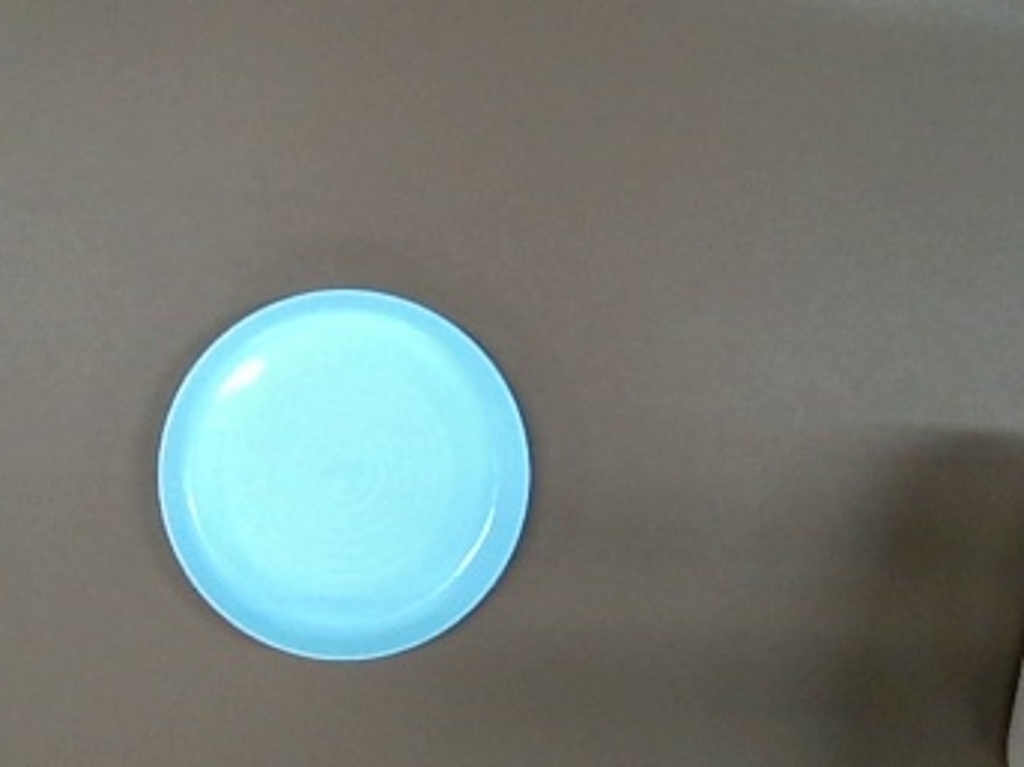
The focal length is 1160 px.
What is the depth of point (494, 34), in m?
0.604
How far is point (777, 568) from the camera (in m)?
0.604
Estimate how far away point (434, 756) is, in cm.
60.0
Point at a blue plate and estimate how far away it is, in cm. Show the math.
Pixel: (347, 479)
Edges: (211, 343), (475, 606)
Apparent size = sqrt((475 - 211)**2 + (606 - 343)**2) = 373 px
Actual size ~ 18.9 cm
Depth = focal length * actual size / apparent size = 1160 * 18.9 / 373 = 58.8 cm
